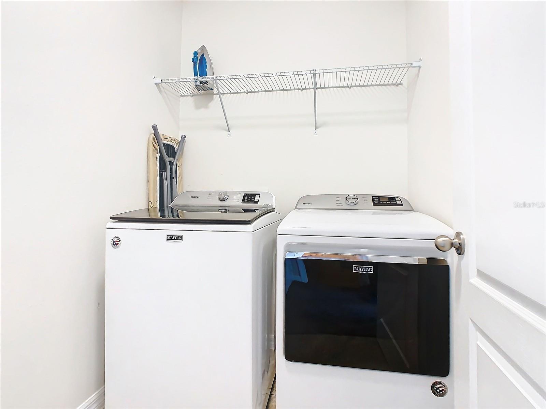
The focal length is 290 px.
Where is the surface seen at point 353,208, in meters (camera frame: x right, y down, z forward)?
(0.47, 0.03, 1.68)

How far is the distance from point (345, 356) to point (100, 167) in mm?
1368

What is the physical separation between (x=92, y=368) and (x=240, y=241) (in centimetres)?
96

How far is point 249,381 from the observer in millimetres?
1136

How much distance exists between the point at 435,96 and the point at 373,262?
89cm

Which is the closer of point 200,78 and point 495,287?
point 495,287

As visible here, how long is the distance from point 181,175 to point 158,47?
849mm

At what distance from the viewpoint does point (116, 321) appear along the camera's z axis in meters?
1.22

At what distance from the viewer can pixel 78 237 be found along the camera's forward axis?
125 cm

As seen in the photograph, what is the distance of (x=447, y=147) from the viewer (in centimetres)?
125

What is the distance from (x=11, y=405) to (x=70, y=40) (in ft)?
4.58

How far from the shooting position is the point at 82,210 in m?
1.26

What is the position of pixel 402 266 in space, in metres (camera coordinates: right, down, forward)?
(0.48, 0.23, 1.07)

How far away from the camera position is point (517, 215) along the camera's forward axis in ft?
1.83

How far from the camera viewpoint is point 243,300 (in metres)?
1.13

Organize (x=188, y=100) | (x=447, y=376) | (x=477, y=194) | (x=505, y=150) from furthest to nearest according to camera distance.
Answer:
(x=188, y=100), (x=447, y=376), (x=477, y=194), (x=505, y=150)

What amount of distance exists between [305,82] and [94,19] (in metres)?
1.23

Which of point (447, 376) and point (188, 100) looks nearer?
point (447, 376)

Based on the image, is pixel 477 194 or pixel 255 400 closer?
pixel 477 194

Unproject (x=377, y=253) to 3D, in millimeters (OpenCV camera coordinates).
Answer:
(404, 187, 1102)

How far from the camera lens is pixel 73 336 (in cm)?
123

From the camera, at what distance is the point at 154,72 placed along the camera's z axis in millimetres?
1826

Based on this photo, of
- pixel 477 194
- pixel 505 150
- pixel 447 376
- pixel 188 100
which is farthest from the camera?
pixel 188 100
